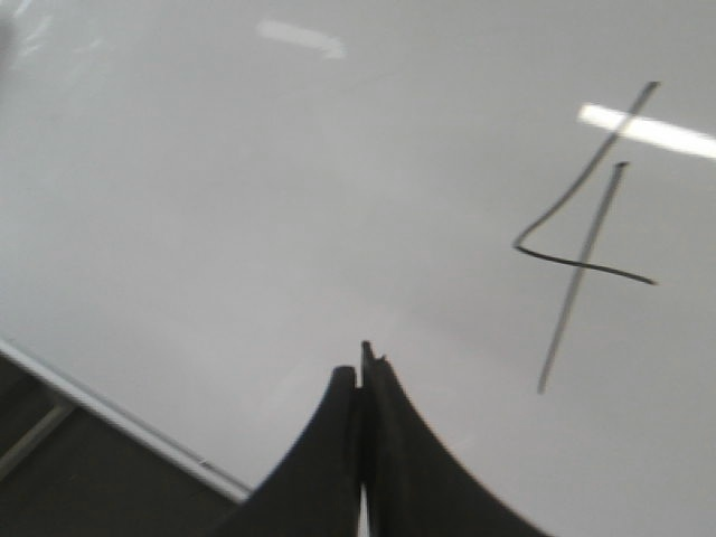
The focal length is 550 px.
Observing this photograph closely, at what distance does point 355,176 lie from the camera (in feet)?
1.232

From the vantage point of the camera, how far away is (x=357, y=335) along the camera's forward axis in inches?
15.46

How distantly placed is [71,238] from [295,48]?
0.273 m

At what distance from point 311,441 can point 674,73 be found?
300 millimetres

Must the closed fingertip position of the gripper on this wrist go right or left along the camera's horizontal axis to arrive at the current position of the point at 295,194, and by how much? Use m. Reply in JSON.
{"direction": "left", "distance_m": 0.045}

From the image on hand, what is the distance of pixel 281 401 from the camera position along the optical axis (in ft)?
1.407

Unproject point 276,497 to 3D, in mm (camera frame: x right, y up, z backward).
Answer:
(-10, -30, -70)

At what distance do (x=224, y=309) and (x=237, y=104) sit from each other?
0.158m

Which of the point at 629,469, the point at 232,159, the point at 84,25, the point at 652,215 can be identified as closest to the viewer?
the point at 652,215

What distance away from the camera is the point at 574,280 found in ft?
1.072

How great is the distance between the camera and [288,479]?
0.242ft

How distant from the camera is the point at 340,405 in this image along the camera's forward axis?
0.094 meters

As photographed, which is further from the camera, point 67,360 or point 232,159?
point 67,360

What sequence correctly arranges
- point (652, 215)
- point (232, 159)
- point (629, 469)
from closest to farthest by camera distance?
point (652, 215) < point (629, 469) < point (232, 159)

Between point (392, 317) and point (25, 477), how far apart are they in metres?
1.175

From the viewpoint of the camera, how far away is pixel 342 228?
385 millimetres

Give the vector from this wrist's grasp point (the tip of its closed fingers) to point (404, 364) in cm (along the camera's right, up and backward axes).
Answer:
(3.2, -4.3, -26.4)

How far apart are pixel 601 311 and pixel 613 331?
0.52 inches

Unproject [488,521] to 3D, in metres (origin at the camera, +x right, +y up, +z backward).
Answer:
(0.015, -0.030, -0.063)

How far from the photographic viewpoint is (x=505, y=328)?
1.142 feet

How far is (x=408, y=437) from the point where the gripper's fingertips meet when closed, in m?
0.034

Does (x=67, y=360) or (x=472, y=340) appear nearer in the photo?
(x=472, y=340)

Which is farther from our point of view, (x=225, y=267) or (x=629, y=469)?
(x=225, y=267)

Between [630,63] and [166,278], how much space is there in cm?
36.4

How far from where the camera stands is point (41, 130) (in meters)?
0.488

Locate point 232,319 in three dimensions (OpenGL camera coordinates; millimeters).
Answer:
(-97, -50, -436)

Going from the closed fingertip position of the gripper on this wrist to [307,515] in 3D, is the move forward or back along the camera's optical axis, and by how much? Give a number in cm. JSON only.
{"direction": "back", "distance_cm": 5.1}
